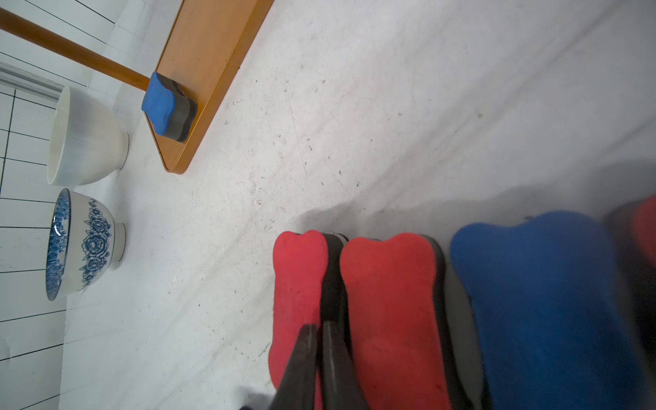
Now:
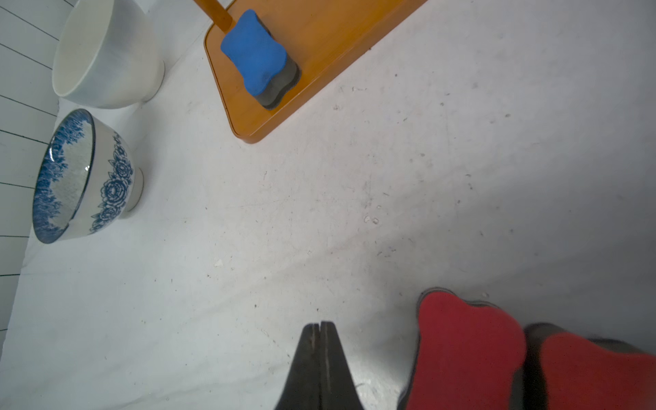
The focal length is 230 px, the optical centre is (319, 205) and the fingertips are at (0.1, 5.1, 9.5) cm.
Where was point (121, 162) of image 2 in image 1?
[97, 220]
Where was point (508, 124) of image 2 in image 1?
[325, 88]
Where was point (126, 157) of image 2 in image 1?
[101, 215]
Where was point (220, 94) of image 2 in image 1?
[156, 143]
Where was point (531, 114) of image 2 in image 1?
[337, 74]
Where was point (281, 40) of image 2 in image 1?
[183, 86]
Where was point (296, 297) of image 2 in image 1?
[222, 286]
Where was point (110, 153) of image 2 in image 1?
[86, 215]
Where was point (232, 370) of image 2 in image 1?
[192, 367]
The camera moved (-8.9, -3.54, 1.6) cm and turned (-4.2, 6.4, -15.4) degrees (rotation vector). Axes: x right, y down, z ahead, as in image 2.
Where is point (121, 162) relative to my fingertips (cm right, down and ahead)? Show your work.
Match in image 1: (97, 220)
Lens distortion: small
Without the rotation = (97, 220) rotated by (4.2, -6.4, 15.4) degrees = (46, 133)
Disparity in x = 46 - 121 = -75 px
Pixels from centre = 46 - 319 = -273 px
Depth = (focal length * move right - pixels from centre * move ahead) / disparity = (230 * (-8.9) - (-273) * 1.6) / (-75) = (-2047 - (-436.8)) / (-75) = -1610.2 / (-75) = 21.5 cm
Right of the camera ≈ -18.5 cm
Down from the camera ≈ -3.8 cm
Offset = (right, down, depth) - fingertips = (-18.5, -3.8, 21.5) - (0.1, 5.1, 9.5) = (-18.6, -8.9, 12.0) cm
Would closing now pinch that exact spot? no
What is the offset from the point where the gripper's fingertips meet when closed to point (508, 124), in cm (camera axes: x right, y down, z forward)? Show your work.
Match in image 1: (325, 88)
Lens distortion: small
Without the rotation = (325, 88) rotated by (4.2, -6.4, 15.4) degrees = (334, 69)
Disparity in x = 334 - 508 = -174 px
Pixels from centre = 334 - 319 = 15 px
Depth = (focal length * move right - pixels from centre * move ahead) / disparity = (230 * (-8.9) - 15 * 1.6) / (-174) = (-2047 - 24) / (-174) = -2071 / (-174) = 11.9 cm
Right of the camera ≈ 9.9 cm
Down from the camera ≈ -3.9 cm
Offset = (right, down, depth) - fingertips = (9.9, -3.9, 11.9) - (0.1, 5.1, 9.5) = (9.8, -9.0, 2.4) cm
Would closing now pinch that exact spot? no
